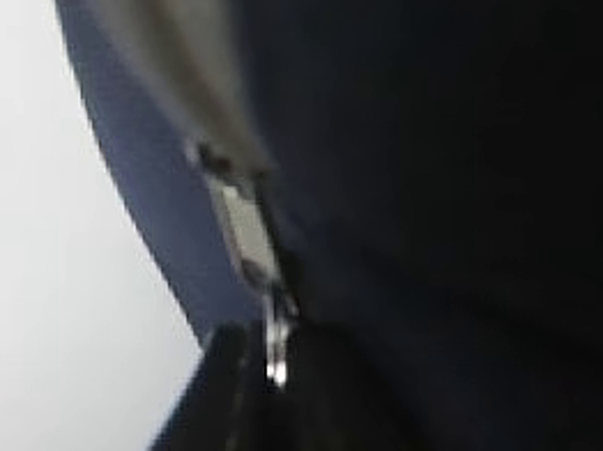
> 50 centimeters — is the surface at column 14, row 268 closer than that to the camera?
Yes
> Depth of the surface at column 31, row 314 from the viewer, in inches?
8.2 inches
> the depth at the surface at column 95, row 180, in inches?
8.9 inches
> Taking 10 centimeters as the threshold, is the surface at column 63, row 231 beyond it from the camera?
Yes
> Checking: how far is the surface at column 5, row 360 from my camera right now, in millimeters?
203 millimeters
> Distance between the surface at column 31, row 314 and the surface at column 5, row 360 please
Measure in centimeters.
1.0 centimeters
